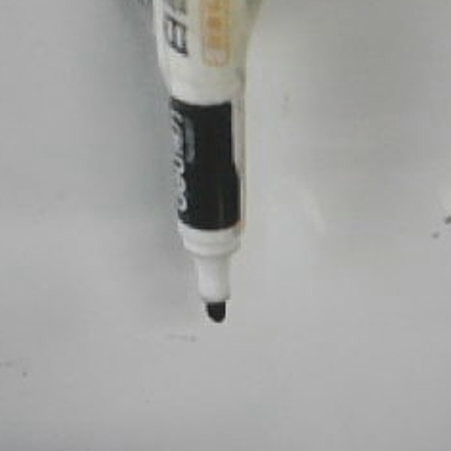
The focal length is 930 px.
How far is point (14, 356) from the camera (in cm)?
25.0
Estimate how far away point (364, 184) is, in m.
0.23
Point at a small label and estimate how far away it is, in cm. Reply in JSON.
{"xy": [201, 128], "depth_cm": 18.0}
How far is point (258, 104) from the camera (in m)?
0.21
